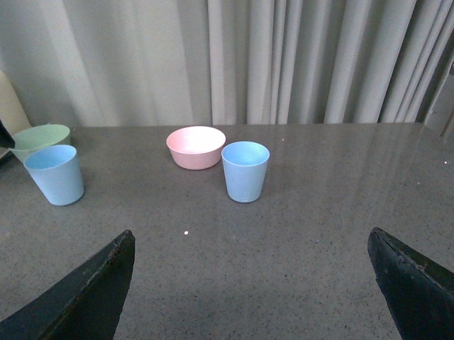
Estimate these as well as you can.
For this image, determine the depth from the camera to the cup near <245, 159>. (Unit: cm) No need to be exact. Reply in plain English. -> The distance between the camera and the cup near <245, 159> comes out to 50 centimetres.
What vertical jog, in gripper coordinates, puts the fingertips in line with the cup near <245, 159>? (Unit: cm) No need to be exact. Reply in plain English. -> The up/down offset of the cup near <245, 159> from the tool axis, in the gripper's frame, is 16 centimetres down.
